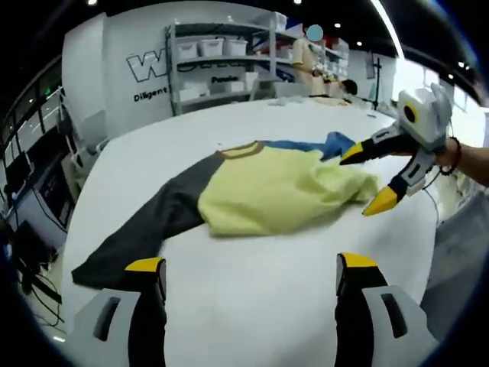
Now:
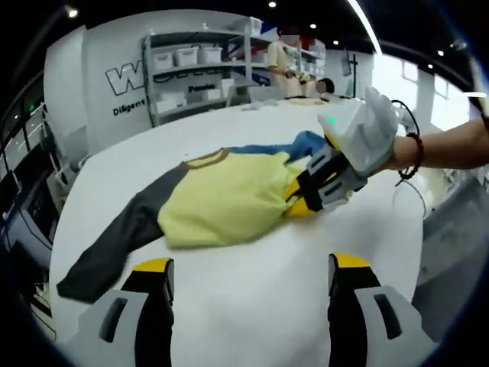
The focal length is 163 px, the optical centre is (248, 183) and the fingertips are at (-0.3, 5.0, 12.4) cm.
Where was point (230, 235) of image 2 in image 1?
[274, 225]
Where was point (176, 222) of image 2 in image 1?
[217, 210]
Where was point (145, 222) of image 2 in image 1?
[181, 208]
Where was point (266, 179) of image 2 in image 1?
[306, 175]
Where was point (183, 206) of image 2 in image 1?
[223, 195]
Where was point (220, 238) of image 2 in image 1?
[263, 228]
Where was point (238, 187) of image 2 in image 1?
[277, 180]
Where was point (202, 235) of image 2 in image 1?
[245, 225]
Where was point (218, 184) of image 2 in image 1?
[257, 175]
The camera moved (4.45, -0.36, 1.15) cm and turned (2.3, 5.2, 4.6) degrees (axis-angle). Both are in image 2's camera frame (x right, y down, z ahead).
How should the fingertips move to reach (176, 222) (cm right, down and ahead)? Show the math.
Match in image 1: (217, 210)
Lens distortion: too large to triangulate
Depth: about 21.5 cm
Right of the camera: about -10.3 cm
Down from the camera: about 5.6 cm
Offset = (right, down, depth) - fingertips = (-10.3, 5.6, 21.5) - (-0.3, 5.0, 12.4) = (-10.0, 0.6, 9.1) cm
Is that point where the fingertips would close? no
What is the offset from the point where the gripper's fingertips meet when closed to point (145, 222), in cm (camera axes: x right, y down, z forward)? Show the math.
Match in image 1: (181, 208)
Lens distortion: too large to triangulate
Depth: about 23.0 cm
Right of the camera: about -17.3 cm
Down from the camera: about 6.6 cm
Offset = (right, down, depth) - fingertips = (-17.3, 6.6, 23.0) - (-0.3, 5.0, 12.4) = (-17.0, 1.6, 10.6) cm
Is that point where the fingertips would close? no
